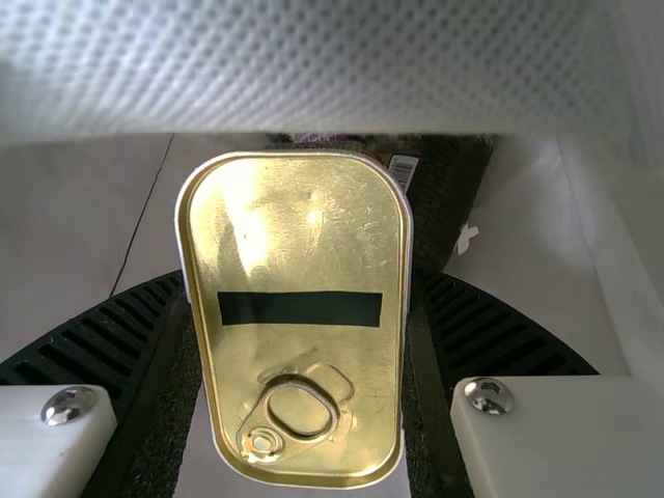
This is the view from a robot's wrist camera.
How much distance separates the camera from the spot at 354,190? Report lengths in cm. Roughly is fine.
Close to 9 cm.
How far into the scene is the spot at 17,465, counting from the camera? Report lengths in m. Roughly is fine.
I'd say 0.06 m.
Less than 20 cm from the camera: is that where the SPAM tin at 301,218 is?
yes
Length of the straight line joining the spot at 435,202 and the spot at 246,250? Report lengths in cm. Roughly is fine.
Close to 13 cm.
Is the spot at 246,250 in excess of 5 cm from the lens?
yes
